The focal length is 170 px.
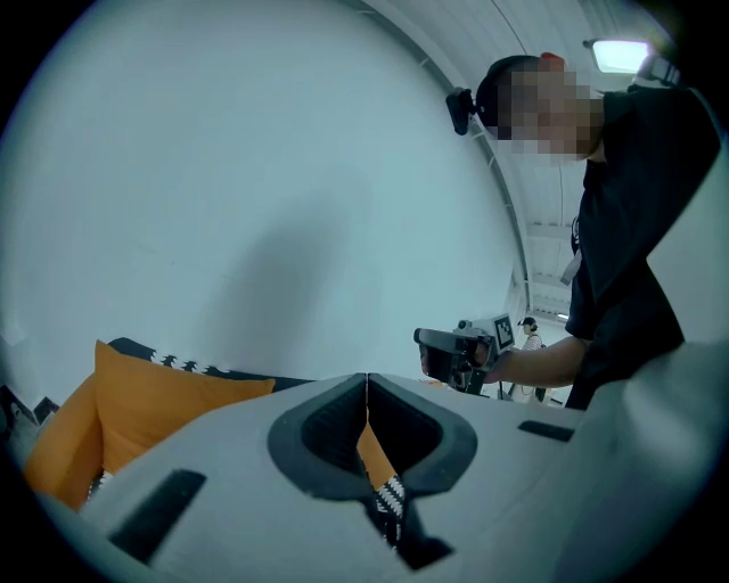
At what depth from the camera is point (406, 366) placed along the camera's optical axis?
97.0 cm

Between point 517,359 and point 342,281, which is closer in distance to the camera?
point 517,359

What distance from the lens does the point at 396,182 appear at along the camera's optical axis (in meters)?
0.701

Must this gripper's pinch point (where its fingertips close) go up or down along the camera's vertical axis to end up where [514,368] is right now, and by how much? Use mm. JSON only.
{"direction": "down", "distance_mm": 88}

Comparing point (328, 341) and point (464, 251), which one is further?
point (464, 251)

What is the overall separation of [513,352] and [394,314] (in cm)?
59.1

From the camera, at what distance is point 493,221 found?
1443 millimetres

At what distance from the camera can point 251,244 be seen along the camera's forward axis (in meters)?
0.438

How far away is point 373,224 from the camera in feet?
2.197

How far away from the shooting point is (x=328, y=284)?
1.995ft

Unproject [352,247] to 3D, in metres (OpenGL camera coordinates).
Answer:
(-0.048, 0.169, -0.638)

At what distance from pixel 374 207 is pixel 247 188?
460 mm

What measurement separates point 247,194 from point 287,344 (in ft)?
1.628

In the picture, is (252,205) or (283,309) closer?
(252,205)

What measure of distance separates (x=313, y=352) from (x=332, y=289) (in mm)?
249

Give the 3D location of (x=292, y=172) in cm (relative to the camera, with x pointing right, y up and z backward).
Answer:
(-23.4, 38.4, -46.2)

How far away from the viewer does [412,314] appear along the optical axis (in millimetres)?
912

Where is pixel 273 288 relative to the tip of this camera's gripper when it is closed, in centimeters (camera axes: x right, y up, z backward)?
(-29.3, 6.5, -39.1)

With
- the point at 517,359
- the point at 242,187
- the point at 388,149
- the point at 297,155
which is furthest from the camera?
the point at 388,149

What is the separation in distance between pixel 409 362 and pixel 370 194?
0.926 m

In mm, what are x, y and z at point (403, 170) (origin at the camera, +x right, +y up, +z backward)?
(183, 583, -709)

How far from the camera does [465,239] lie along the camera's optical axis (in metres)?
1.130

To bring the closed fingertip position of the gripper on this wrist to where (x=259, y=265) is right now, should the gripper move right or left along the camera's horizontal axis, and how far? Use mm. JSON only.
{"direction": "left", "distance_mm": 324}

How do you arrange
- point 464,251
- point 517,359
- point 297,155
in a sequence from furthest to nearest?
1. point 464,251
2. point 297,155
3. point 517,359

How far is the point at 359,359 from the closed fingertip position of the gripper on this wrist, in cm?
69.3

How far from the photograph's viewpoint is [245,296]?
45.4 centimetres

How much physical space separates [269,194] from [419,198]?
2.285 feet
